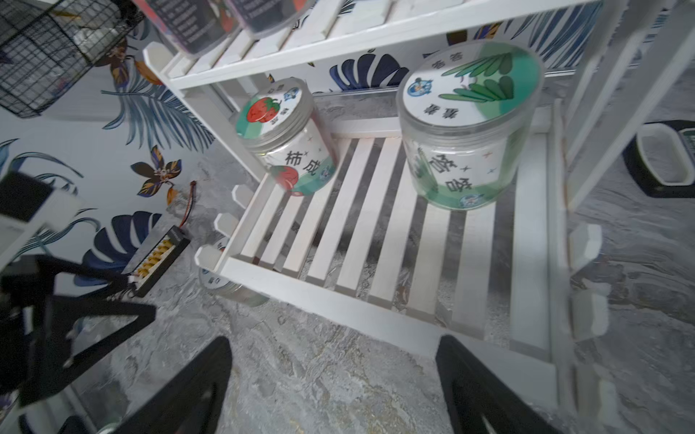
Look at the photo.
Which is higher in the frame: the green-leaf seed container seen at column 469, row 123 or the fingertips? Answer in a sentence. In the frame, the green-leaf seed container seen at column 469, row 123 appears higher than the fingertips.
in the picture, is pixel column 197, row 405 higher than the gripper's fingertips No.
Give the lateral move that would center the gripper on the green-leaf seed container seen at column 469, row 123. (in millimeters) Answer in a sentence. For the fingers to line up with the green-leaf seed container seen at column 469, row 123, the hand should shift 75 millimeters right.
